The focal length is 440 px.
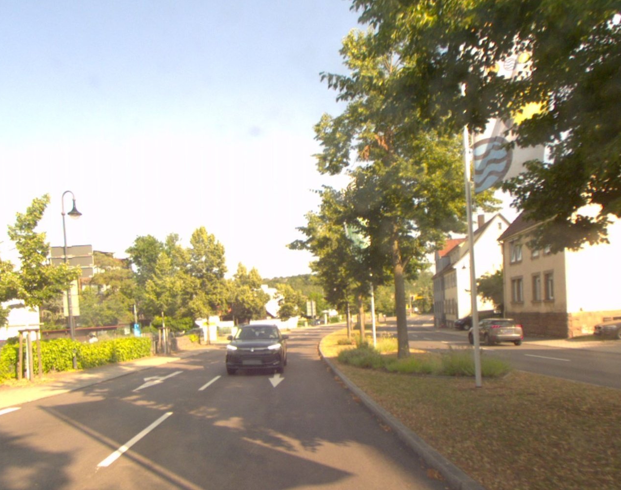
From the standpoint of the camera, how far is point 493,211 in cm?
1492

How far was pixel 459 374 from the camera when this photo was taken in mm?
10484

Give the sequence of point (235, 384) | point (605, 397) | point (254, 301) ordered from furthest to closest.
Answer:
point (254, 301) → point (235, 384) → point (605, 397)

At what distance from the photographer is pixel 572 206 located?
6.52 metres

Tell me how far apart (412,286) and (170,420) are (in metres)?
10.5

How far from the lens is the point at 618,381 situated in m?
11.2

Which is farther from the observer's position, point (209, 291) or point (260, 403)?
point (209, 291)

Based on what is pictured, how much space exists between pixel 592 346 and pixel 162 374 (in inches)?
790

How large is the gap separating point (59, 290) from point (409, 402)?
34.3ft

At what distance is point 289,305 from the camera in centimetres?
6946

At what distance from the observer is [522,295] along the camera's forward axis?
32.9 metres

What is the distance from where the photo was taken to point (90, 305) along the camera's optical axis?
246 feet

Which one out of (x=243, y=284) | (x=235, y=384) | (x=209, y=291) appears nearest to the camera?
(x=235, y=384)

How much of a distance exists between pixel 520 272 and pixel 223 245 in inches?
857

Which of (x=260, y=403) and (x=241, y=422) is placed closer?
(x=241, y=422)

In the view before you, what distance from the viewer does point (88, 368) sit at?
53.8ft

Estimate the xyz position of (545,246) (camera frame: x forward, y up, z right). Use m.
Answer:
(6.58, -0.08, 3.17)

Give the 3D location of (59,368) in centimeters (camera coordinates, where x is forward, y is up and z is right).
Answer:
(1447, -433, -898)

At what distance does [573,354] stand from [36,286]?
20.7m

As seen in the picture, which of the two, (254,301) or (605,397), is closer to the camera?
(605,397)

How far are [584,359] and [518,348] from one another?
6159mm

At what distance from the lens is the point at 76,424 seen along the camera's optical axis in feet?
23.5

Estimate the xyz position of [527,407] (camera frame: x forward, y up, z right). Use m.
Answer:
(7.38, -2.71, 3.55)
